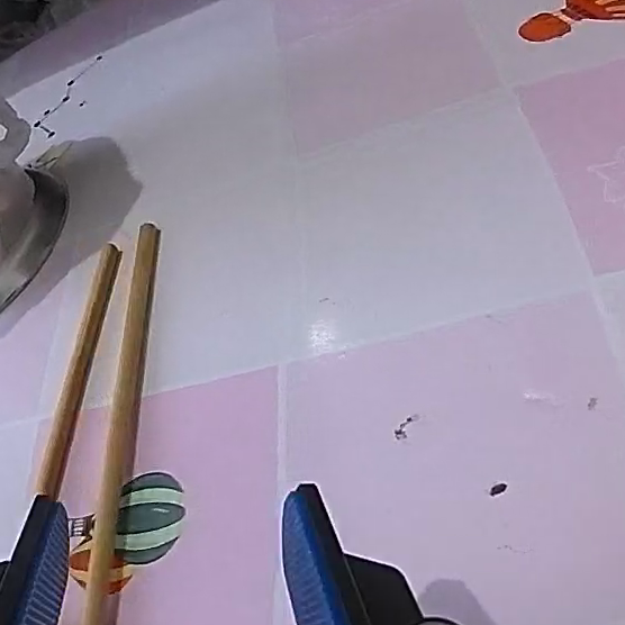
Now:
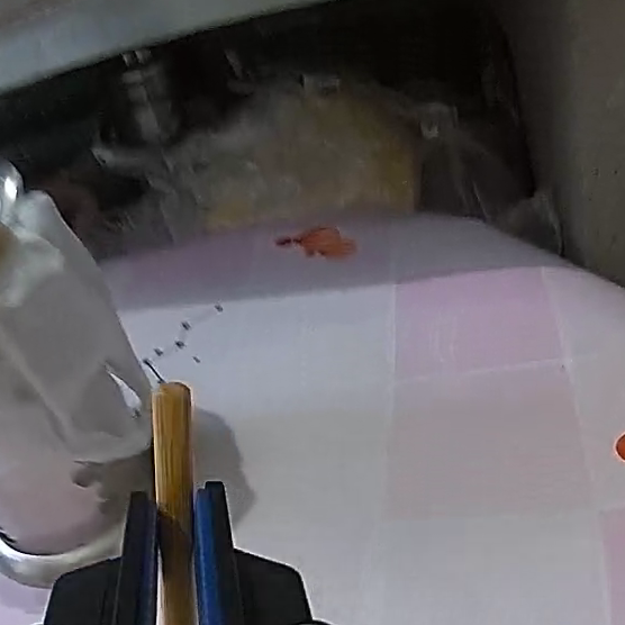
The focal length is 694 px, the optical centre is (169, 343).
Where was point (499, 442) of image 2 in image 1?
[391, 63]
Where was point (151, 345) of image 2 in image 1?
[40, 108]
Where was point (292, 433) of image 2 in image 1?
[177, 122]
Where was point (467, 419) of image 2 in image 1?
[354, 56]
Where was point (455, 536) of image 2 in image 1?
[358, 152]
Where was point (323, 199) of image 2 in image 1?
out of view
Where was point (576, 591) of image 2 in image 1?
[508, 166]
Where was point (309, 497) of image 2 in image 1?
[199, 168]
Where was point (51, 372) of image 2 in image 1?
out of view
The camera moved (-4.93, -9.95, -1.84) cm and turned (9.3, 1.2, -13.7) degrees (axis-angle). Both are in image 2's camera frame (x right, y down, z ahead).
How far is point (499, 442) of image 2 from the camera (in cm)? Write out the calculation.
In image 1: (391, 63)
Lens distortion: too large to triangulate
Depth by eye ≈ 31.0 cm
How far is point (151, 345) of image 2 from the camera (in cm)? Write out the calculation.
In image 1: (40, 108)
Lens distortion: too large to triangulate
Depth by eye ≈ 46.7 cm
